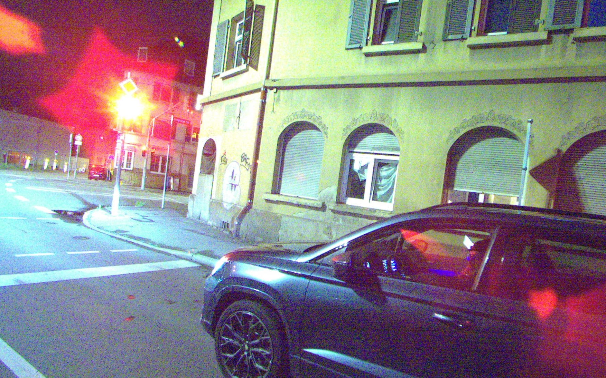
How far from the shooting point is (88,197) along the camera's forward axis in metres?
15.9

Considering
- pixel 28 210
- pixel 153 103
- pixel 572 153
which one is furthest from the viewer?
pixel 153 103

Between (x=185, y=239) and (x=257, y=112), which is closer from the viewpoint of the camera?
(x=185, y=239)

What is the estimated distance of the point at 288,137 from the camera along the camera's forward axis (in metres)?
8.69

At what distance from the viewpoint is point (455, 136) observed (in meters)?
6.55

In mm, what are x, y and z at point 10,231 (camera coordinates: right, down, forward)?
(-6013, 844, 7216)

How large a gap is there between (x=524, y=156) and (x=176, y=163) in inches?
1208

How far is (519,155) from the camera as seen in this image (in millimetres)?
6177

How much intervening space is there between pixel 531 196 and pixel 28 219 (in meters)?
11.3

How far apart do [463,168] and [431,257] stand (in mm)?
3983

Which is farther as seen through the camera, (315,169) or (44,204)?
(44,204)

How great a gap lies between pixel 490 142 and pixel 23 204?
45.0ft

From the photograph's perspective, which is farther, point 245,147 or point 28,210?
point 28,210

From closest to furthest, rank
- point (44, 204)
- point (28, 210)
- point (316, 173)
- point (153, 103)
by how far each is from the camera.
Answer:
1. point (316, 173)
2. point (28, 210)
3. point (44, 204)
4. point (153, 103)

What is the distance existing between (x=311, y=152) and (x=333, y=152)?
28.2 inches

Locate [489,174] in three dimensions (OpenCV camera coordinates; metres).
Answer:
(3.57, -0.27, 6.42)

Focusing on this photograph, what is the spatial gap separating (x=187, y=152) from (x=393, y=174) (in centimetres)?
2840

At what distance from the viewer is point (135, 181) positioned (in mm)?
30431

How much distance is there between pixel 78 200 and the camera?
47.6ft

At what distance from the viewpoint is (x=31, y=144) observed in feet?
212

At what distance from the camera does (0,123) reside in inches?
2294

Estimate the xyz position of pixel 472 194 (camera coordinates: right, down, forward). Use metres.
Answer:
(3.61, 0.12, 7.14)

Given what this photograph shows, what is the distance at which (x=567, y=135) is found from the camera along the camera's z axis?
567 cm
